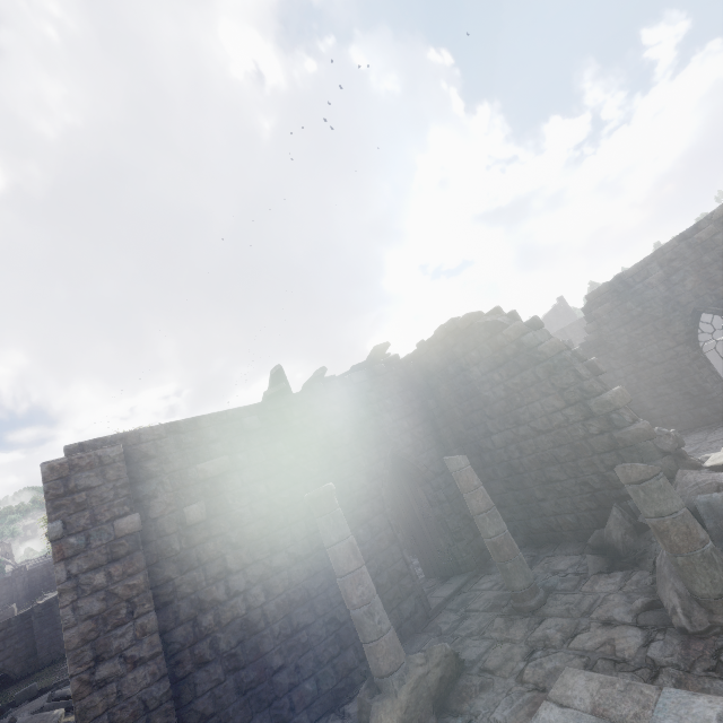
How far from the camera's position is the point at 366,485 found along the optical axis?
10258 mm

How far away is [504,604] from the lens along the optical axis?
805cm

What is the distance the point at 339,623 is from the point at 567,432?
23.4 ft

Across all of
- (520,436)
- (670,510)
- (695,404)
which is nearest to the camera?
(670,510)

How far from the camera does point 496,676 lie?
605 centimetres

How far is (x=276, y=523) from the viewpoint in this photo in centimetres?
868

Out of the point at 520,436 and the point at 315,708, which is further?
the point at 520,436

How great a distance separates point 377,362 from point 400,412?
2.22 metres

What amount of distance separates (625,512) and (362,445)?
21.5ft

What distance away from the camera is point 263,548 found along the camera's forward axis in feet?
27.2

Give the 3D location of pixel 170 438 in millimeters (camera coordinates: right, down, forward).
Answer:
(-4465, 1804, 8430)

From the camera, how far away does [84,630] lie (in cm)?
617

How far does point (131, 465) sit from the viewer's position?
781cm

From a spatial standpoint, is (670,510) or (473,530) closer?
(670,510)

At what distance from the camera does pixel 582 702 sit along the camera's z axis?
14.4 feet

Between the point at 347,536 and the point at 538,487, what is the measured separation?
6.29 meters

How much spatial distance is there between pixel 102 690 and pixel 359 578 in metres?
4.63

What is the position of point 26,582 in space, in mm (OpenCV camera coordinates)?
(-37757, 24896, 40750)

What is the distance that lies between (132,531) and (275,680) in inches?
164

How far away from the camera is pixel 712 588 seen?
16.1 ft

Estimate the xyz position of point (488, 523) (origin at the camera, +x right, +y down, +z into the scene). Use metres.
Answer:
(2.77, 3.53, 7.88)

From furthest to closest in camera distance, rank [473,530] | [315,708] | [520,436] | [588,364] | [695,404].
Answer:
[695,404]
[473,530]
[520,436]
[588,364]
[315,708]

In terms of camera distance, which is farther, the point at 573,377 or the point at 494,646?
the point at 573,377
